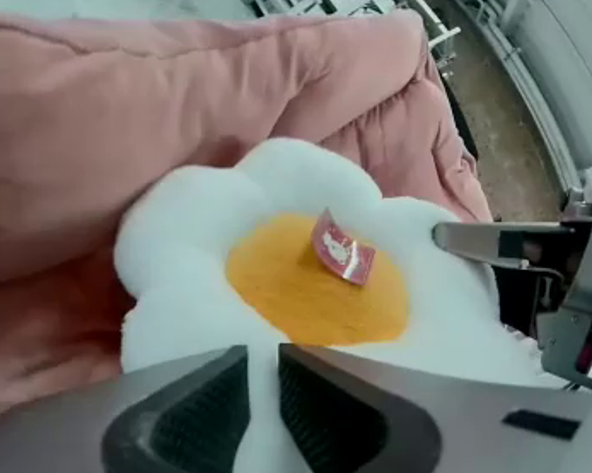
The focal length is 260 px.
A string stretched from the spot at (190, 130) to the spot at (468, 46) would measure 4.00 metres.
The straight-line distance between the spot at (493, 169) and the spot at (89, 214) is 3.75 metres.
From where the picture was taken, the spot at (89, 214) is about 0.14 metres away.
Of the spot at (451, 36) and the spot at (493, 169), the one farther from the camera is the spot at (493, 169).
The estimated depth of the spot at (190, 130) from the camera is 0.19 metres.
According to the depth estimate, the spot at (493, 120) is 2.63 metres from the camera.
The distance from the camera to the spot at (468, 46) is 2.52 metres.
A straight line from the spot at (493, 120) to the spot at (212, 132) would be 3.72 metres long.
